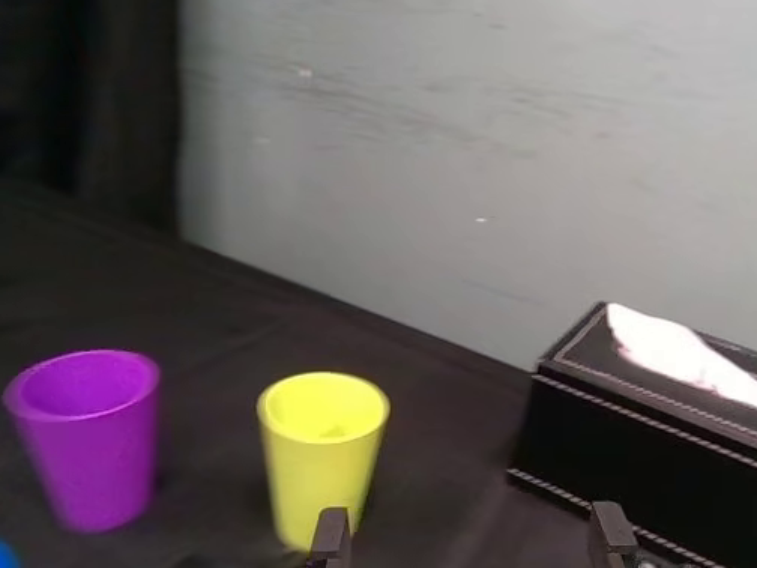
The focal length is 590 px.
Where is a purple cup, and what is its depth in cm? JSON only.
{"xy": [104, 463], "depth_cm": 29.0}
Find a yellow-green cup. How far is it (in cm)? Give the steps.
Position in the image: (322, 418)
Opposite edges: (266, 467), (377, 450)
Apparent size = sqrt((377 - 266)^2 + (467 - 450)^2) = 112 px
Real size ≈ 5.8 cm
Depth = focal length * real size / apparent size = 590 * 5.8 / 112 = 30.6 cm
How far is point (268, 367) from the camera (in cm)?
48.2
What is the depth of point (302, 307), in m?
0.585
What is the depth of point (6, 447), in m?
0.362
